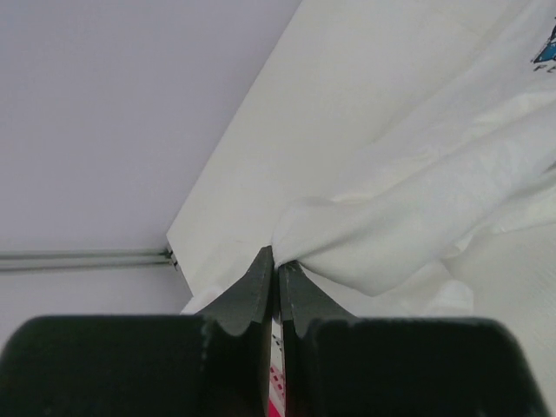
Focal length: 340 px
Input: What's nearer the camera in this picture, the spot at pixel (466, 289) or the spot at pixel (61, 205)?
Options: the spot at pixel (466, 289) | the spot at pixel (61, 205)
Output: the spot at pixel (466, 289)
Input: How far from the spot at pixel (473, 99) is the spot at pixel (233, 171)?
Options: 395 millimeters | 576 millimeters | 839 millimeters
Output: 395 millimeters
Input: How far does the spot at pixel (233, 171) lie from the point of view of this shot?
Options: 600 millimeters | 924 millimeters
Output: 600 millimeters
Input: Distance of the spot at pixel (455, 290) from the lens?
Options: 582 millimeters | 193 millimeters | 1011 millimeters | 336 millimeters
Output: 336 millimeters
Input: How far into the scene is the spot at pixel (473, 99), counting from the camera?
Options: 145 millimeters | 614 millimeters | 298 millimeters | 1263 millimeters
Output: 298 millimeters
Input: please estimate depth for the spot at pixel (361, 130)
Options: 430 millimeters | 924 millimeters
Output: 430 millimeters
